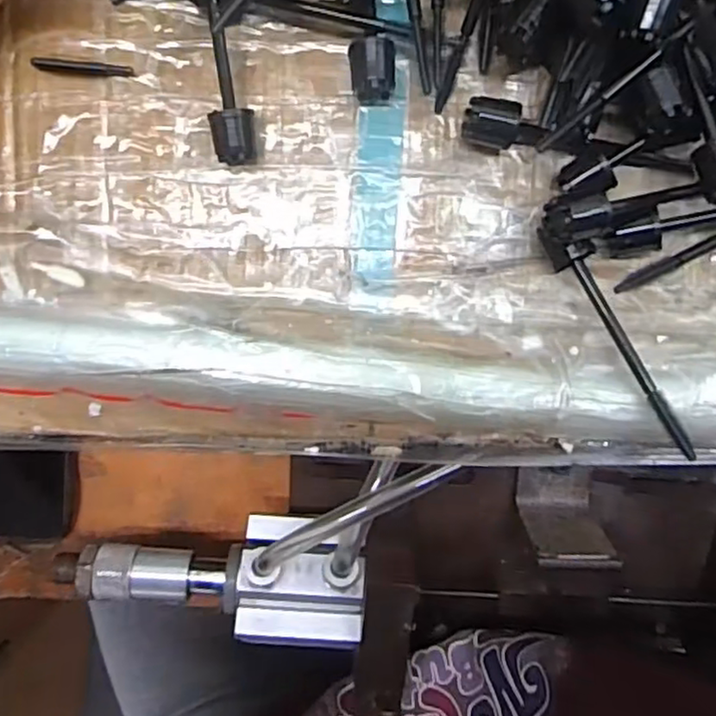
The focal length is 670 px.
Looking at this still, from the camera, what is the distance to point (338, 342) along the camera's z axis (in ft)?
0.713

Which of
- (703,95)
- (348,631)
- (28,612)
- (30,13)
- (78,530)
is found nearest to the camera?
(703,95)

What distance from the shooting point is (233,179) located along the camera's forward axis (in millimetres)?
227

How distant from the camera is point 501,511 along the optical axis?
32.5 centimetres

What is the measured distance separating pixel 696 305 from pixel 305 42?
0.160 meters

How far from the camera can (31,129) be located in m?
0.225

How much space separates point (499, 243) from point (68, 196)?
14.8 centimetres

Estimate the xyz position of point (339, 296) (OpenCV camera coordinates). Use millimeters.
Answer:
(-6, -21, 227)

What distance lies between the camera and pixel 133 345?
21.6 cm

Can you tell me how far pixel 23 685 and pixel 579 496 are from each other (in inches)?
28.34

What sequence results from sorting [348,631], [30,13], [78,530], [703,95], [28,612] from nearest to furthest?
1. [703,95]
2. [30,13]
3. [348,631]
4. [78,530]
5. [28,612]

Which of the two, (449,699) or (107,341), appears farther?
(449,699)

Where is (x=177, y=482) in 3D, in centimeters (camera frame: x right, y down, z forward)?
(-9.9, 6.9, 36.6)

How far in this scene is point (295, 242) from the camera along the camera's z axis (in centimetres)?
22.8

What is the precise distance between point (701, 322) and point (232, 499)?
249 millimetres

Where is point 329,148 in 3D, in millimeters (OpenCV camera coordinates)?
(-10, -71, 226)

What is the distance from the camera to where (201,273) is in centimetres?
22.8

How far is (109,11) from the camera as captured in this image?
225 millimetres

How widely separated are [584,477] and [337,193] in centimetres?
18.2

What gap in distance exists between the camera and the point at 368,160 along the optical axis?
0.742 feet

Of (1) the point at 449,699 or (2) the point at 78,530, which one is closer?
(1) the point at 449,699

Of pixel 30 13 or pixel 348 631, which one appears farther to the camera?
pixel 348 631

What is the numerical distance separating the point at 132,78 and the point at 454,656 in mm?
277
